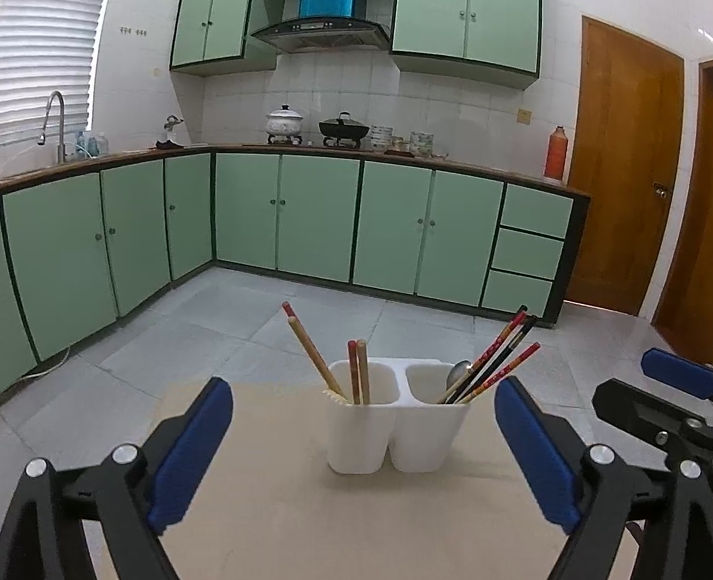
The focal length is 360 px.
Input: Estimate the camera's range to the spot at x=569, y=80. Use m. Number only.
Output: 1.68
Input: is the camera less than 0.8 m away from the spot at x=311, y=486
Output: yes
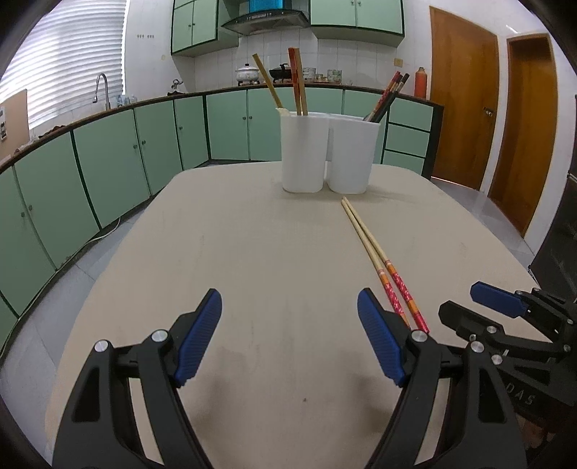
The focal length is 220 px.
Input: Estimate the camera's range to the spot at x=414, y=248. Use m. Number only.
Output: 0.23
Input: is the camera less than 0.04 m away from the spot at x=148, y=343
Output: no
